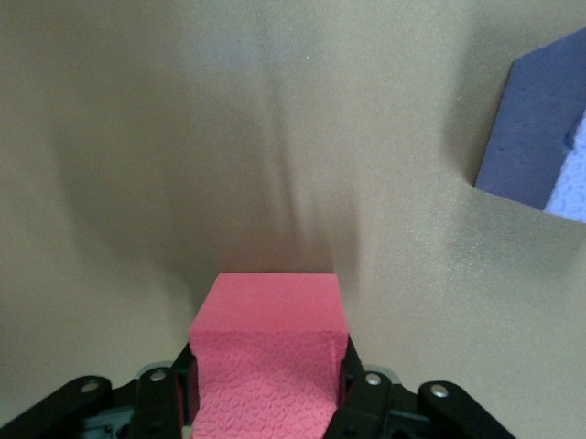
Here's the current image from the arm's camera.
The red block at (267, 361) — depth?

4.9 inches

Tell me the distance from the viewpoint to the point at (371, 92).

6.3 inches

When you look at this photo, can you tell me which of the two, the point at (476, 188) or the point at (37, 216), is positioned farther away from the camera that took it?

the point at (37, 216)

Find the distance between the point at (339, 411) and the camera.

3.6 inches

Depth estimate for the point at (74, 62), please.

6.7 inches

